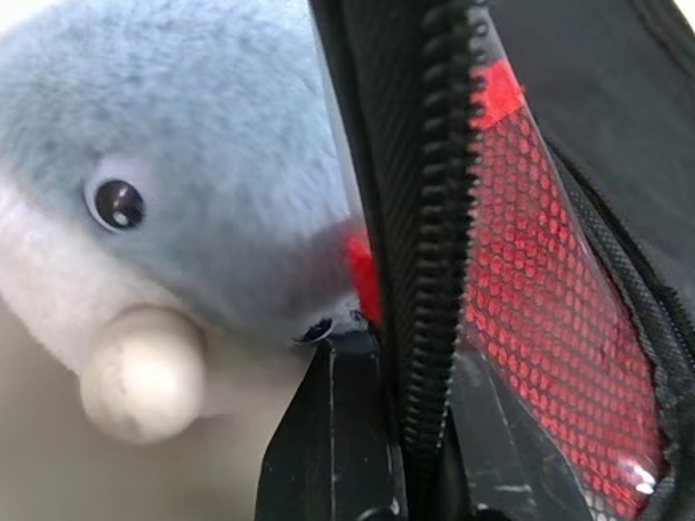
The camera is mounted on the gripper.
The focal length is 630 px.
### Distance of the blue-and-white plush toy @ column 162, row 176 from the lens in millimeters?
Approx. 89 millimeters

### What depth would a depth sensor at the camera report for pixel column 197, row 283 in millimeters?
Approx. 92 millimeters

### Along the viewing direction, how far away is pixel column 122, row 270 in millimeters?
Approx. 92 millimeters

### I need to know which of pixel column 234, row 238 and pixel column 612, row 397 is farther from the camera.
Pixel column 612, row 397

